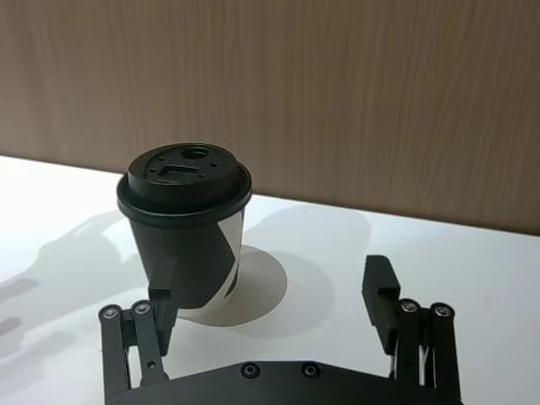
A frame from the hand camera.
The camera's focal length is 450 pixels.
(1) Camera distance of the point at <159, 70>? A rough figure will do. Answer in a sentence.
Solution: The point at <159, 70> sits 0.43m from the camera.
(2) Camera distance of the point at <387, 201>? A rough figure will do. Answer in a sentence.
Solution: The point at <387, 201> sits 0.43m from the camera.
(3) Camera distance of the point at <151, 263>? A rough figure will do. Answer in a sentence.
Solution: The point at <151, 263> sits 0.29m from the camera.
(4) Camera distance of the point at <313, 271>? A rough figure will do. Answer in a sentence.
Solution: The point at <313, 271> sits 0.37m from the camera.
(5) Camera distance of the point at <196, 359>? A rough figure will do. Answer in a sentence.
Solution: The point at <196, 359> sits 0.29m from the camera.
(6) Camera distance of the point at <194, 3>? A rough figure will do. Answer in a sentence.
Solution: The point at <194, 3> sits 0.39m from the camera.
